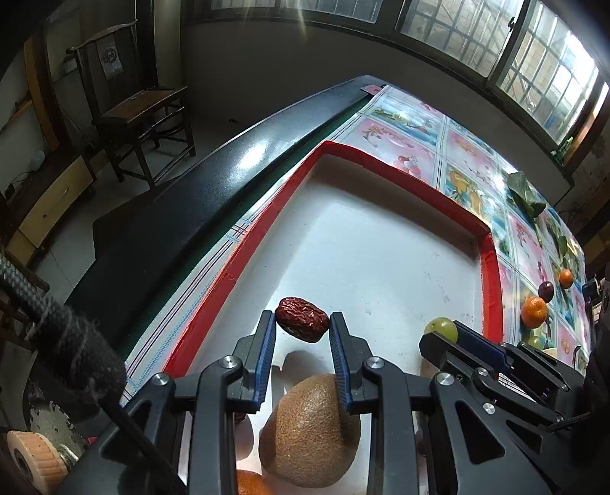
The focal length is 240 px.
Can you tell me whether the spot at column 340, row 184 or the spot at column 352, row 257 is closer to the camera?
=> the spot at column 352, row 257
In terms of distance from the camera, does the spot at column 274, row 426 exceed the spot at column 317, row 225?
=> no
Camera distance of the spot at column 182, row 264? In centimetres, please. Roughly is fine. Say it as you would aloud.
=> fifteen centimetres
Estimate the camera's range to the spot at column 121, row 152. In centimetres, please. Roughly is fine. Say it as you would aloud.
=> one hundred ten centimetres
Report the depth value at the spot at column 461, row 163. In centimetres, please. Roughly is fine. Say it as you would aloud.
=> thirty-one centimetres
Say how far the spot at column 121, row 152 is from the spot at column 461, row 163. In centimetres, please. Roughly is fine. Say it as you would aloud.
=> one hundred seventy-six centimetres
